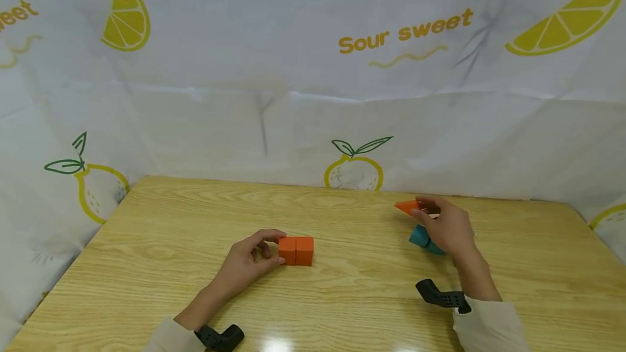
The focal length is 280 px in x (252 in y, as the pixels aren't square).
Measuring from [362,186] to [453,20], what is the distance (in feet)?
1.30

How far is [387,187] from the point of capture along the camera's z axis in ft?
2.18

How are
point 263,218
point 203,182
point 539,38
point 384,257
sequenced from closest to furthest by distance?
point 539,38 < point 384,257 < point 263,218 < point 203,182

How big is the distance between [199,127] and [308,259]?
0.35 metres

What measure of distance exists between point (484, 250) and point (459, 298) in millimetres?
187

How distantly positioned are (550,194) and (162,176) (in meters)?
0.88

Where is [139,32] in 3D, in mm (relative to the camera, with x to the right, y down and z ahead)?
(-263, -242, 396)

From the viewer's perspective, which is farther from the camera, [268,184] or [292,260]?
[268,184]

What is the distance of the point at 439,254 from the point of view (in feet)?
1.79

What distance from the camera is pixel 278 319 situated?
44.4cm

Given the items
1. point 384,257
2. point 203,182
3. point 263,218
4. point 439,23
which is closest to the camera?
point 439,23

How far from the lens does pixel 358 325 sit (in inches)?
17.50

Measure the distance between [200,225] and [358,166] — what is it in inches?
13.99

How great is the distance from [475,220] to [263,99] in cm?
50.3

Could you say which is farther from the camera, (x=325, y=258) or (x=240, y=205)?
(x=240, y=205)

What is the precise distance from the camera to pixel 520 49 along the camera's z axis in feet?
1.35

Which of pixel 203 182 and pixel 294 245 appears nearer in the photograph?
pixel 294 245

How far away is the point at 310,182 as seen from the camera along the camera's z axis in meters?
0.66

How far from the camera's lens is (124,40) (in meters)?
0.41

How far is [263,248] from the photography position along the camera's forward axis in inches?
20.56

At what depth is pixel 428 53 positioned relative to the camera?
1.293 ft

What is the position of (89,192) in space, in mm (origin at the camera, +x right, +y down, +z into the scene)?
(-435, 36, 516)

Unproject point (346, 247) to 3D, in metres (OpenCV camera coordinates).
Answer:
(0.063, 0.152, 0.549)
